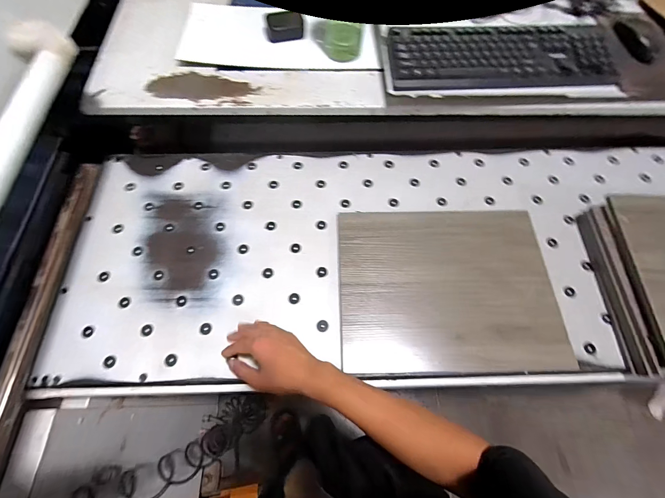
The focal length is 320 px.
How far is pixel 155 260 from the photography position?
0.61m

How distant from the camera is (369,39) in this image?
651 millimetres

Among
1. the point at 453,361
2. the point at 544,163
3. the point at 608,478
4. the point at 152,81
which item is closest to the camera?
the point at 453,361

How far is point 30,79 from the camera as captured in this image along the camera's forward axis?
1.369 ft

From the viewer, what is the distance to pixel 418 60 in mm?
581

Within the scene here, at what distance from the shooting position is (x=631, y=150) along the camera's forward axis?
716 millimetres

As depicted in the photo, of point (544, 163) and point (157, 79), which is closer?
point (157, 79)

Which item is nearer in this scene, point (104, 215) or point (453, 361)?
point (453, 361)

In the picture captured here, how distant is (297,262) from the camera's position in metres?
0.61

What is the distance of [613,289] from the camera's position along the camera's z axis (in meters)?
0.56

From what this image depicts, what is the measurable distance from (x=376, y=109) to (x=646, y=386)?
1656mm

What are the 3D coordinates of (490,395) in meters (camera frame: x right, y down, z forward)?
(0.646, 0.600, 1.320)

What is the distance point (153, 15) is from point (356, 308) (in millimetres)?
746

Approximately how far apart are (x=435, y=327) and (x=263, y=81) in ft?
1.85

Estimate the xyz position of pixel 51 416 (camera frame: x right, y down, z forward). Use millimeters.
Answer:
(-471, 280, 542)

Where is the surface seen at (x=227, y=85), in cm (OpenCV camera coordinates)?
(-20.0, -31.2, 61.7)

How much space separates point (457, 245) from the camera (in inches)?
23.76

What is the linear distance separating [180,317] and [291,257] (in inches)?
8.59

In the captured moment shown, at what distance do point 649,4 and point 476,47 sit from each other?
0.41 meters

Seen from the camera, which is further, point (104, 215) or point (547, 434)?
point (547, 434)

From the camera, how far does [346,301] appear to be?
565 millimetres

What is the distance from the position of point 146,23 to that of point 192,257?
0.51 meters

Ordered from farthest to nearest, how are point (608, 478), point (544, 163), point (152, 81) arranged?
1. point (608, 478)
2. point (544, 163)
3. point (152, 81)
